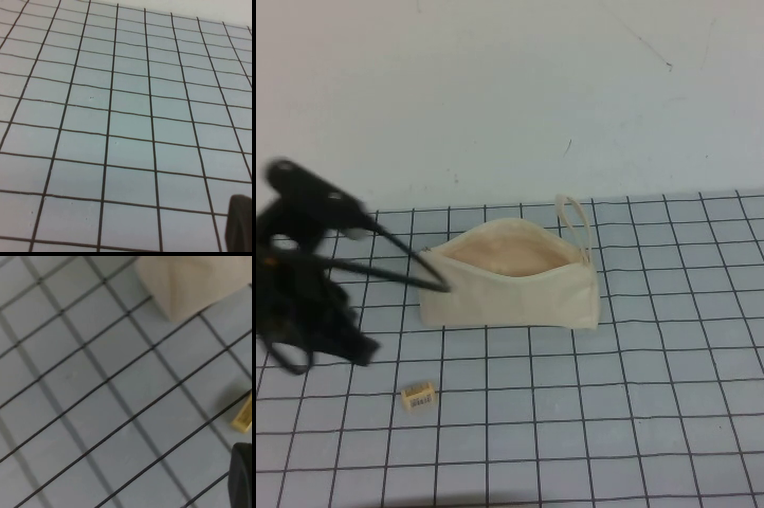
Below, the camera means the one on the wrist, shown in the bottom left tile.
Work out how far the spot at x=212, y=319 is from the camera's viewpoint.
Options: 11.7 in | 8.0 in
11.7 in
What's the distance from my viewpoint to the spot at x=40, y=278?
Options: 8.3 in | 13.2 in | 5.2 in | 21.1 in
13.2 in
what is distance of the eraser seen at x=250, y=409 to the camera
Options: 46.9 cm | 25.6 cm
25.6 cm
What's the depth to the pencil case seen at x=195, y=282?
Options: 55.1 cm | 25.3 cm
25.3 cm
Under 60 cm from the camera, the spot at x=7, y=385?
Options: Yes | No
Yes
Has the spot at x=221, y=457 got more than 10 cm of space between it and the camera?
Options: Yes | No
Yes
